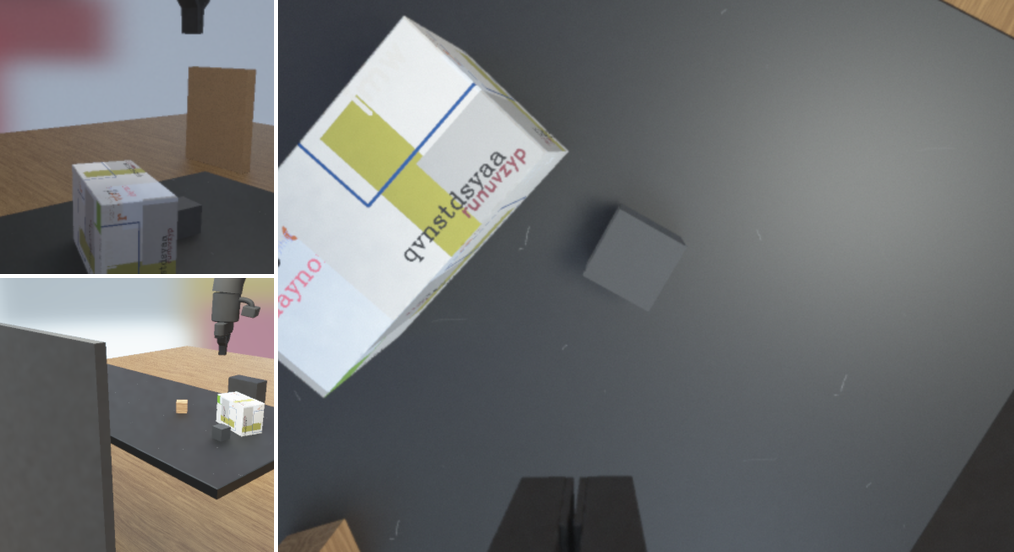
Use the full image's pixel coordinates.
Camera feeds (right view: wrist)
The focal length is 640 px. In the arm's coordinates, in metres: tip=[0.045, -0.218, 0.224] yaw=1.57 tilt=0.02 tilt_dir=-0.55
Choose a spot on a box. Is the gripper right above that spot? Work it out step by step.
Box: at (380, 206)
Spot straight below the gripper: (609, 285)
Gap right in the picture ≈ -0.087 m
Gap up in the picture ≈ 0.045 m
Picture right, in the arm's axes = (cos(yaw), sin(yaw)) = (cos(1.57), sin(1.57)) = (0.001, 1.000)
Picture up, in the arm's axes = (-sin(yaw), cos(yaw)) = (-1.000, 0.001)
Move = gap right · picture right + gap up · picture up = -0.087 · (0.001, 1.000) + 0.045 · (-1.000, 0.001) = (-0.045, -0.087) m
Target = tip + move = (0.045, -0.218) + (-0.045, -0.087) = (0.000, -0.305) m
Length of the move = √((-0.045)² + (-0.087)²) = 0.098 m
Lined up (within 0.02 m)? 0.098 ≥ 0.02, so no
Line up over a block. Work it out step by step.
Block: at (634, 257)
Spot straight below the gripper: (609, 285)
Gap right in the picture ≈ 0.012 m
Gap up in the picture ≈ 0.014 m
Picture right, in the arm's axes = (cos(yaw), sin(yaw)) = (cos(1.57), sin(1.57)) = (0.001, 1.000)
Picture up, in the arm's axes = (-sin(yaw), cos(yaw)) = (-1.000, 0.001)
Move = gap right · picture right + gap up · picture up = 0.012 · (0.001, 1.000) + 0.014 · (-1.000, 0.001) = (-0.014, 0.012) m
Target = tip + move = (0.045, -0.218) + (-0.014, 0.012) = (0.031, -0.206) m
Length of the move = √((-0.014)² + 0.012²) = 0.018 m
Lined up before the move (within 0.02 m)? 0.018 < 0.02, so yes
